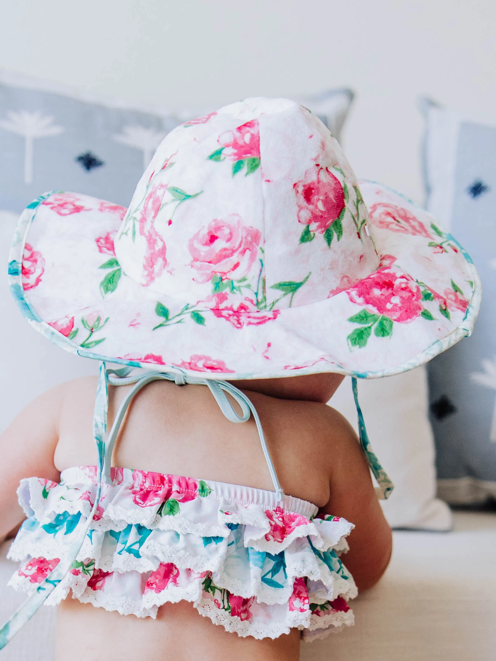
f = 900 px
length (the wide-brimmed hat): 310 millimetres
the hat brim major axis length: 309 millimetres
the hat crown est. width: 161 millimetres
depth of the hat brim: 578 millimetres
